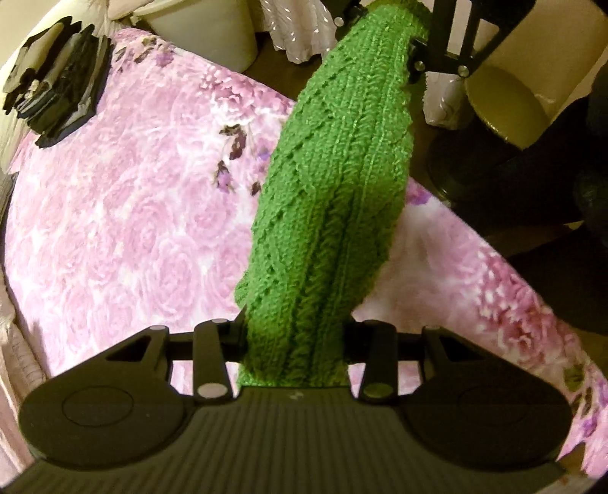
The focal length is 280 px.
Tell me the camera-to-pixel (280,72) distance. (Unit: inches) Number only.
45.0

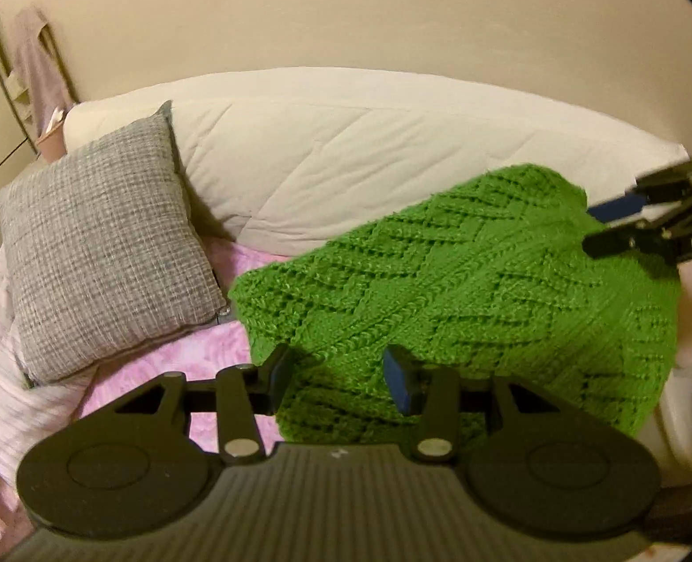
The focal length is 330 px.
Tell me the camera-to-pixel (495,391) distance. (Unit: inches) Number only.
3.3

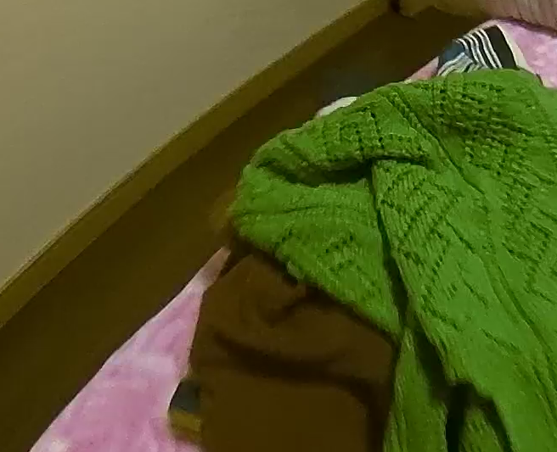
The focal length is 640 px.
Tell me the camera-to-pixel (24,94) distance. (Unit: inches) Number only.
46.5

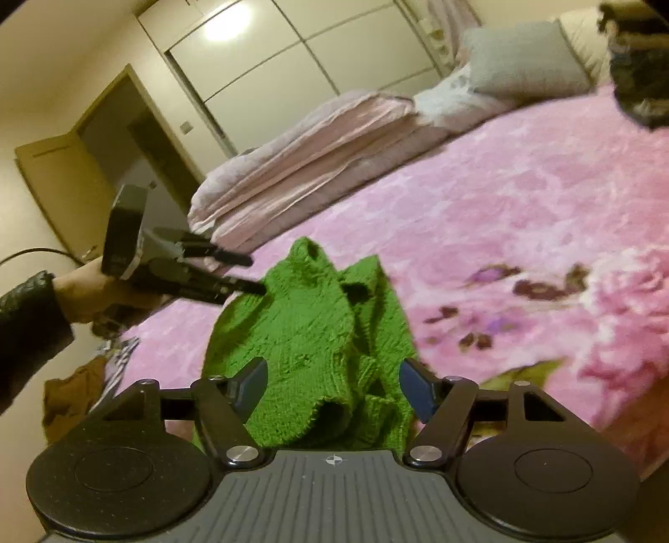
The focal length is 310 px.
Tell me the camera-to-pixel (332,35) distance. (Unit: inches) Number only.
66.6

